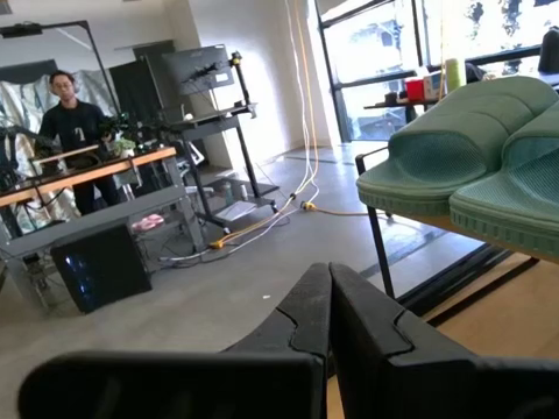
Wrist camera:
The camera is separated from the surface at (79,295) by 96.3 in.
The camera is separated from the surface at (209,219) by 123.1 in.
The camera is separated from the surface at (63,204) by 105.0 in.
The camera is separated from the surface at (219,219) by 121.3 in.
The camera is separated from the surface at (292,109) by 188.6 in.
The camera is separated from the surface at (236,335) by 71.4 in.
